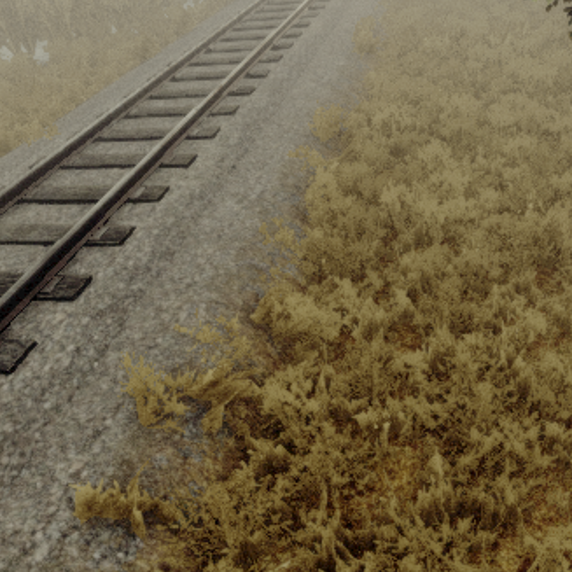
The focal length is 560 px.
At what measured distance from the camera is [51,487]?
13.4 ft

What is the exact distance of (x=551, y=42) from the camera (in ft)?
40.8

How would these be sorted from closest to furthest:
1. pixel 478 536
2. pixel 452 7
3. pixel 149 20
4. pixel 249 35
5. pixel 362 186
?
pixel 478 536, pixel 362 186, pixel 249 35, pixel 452 7, pixel 149 20

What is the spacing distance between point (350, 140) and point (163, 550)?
24.1 feet

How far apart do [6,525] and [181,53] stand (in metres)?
12.2

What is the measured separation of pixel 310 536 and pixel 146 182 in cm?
567

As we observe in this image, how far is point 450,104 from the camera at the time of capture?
30.7ft

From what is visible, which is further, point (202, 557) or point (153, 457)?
point (153, 457)

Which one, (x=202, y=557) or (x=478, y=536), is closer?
(x=478, y=536)

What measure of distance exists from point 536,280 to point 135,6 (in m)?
17.3

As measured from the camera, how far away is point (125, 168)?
27.9 feet

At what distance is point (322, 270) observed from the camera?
6.42 metres

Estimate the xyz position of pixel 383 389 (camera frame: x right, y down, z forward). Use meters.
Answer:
(0.86, 0.90, 4.72)

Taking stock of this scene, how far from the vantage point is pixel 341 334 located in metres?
5.81

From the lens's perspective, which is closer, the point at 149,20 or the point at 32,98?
the point at 32,98

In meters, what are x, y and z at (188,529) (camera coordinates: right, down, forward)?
(-0.63, 1.59, 3.59)

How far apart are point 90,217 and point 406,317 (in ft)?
12.5

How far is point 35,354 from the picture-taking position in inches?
204

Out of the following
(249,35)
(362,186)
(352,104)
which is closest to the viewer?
(362,186)

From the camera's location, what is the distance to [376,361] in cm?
469

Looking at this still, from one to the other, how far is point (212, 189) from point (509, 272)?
159 inches

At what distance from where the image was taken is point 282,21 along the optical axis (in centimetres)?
1553

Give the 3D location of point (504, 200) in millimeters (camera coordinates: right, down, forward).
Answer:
(2768, -1056, 6921)
